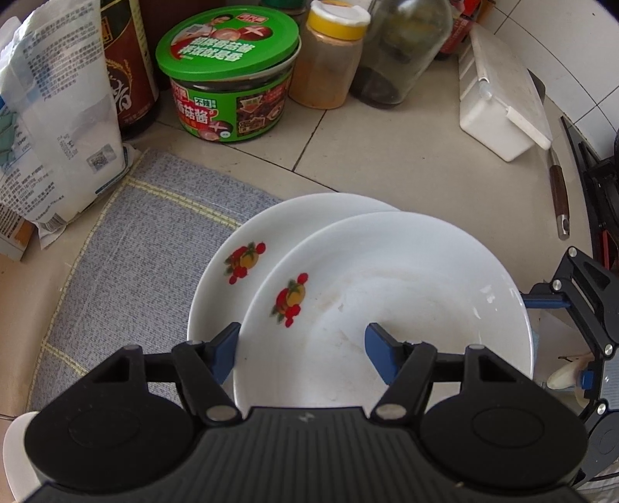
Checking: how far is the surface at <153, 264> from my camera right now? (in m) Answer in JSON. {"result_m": 0.177}
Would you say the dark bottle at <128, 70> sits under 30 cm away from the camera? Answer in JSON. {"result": true}
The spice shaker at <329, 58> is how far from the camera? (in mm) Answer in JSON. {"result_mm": 190}
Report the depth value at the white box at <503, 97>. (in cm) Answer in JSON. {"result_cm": 20.8}
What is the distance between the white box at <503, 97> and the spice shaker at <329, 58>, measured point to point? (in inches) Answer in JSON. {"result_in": 7.2}
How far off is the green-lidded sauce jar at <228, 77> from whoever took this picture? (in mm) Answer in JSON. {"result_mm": 144}
